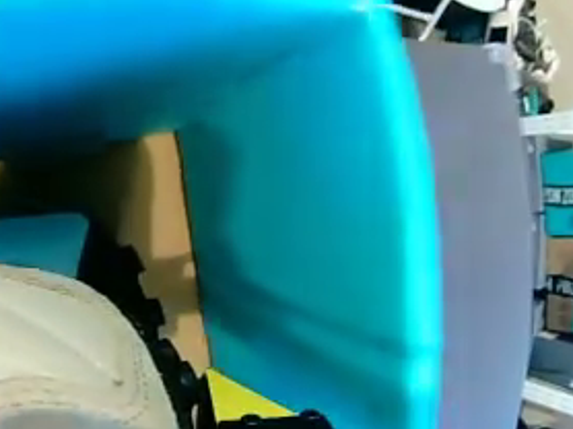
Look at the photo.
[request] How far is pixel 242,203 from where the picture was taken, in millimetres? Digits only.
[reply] 143
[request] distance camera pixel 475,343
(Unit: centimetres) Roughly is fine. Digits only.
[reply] 33
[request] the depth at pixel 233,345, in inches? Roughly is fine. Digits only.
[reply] 7
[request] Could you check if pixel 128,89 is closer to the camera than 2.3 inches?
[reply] No.
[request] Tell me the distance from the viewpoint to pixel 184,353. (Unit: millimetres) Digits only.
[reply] 198
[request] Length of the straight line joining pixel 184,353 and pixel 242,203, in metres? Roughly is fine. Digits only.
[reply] 0.10
